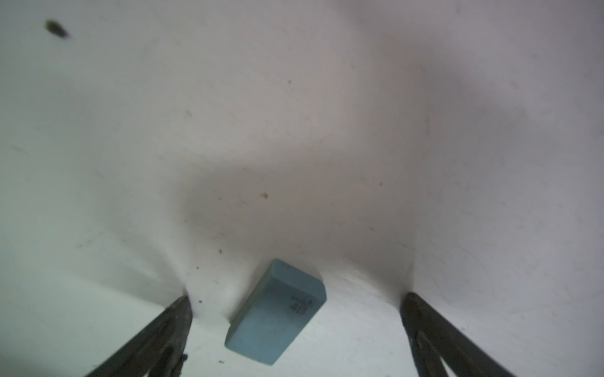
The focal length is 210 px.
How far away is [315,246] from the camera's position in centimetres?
8.1

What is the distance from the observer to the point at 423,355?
0.082 m

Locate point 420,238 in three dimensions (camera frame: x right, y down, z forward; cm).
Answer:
(4.5, 1.8, 7.8)

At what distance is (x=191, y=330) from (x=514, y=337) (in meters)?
0.150

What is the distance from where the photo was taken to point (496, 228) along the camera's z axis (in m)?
0.076

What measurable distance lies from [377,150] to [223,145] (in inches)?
1.90

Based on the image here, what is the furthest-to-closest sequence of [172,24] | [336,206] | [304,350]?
1. [304,350]
2. [336,206]
3. [172,24]

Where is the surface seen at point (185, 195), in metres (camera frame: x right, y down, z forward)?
(-0.039, 0.003, 0.073)

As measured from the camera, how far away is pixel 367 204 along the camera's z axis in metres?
0.073

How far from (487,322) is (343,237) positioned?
80mm

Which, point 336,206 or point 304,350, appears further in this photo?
point 304,350

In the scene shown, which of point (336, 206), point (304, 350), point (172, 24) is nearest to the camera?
point (172, 24)

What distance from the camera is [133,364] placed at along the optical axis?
0.062 meters

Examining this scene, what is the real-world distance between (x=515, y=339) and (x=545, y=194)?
0.072 meters

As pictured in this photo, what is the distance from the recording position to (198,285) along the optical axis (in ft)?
0.289

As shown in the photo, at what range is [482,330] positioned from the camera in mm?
96

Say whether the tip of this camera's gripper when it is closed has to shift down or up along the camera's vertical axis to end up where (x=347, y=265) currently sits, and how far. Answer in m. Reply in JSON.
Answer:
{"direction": "up", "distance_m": 0.021}

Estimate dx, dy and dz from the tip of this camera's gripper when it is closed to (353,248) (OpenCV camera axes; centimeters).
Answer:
(2.1, -2.8, -1.5)

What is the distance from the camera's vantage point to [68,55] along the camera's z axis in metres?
0.057

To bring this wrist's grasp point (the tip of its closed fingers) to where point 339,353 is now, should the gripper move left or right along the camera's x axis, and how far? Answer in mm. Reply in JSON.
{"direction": "right", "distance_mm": 20}

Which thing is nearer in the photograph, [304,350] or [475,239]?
[475,239]

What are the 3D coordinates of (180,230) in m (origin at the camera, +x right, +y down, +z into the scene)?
(-0.044, 0.015, 0.078)

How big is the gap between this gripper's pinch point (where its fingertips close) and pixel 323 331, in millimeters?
17

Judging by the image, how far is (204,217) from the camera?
76 mm

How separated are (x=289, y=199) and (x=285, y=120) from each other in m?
0.025

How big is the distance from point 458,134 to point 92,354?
0.183m

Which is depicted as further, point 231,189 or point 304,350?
point 304,350
